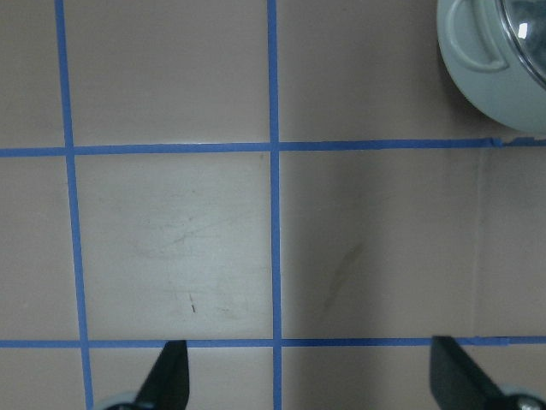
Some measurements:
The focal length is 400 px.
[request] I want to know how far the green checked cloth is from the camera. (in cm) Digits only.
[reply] Can't see any green checked cloth.
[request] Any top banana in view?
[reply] No.
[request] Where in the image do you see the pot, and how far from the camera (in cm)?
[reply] (490, 80), 34.8 cm
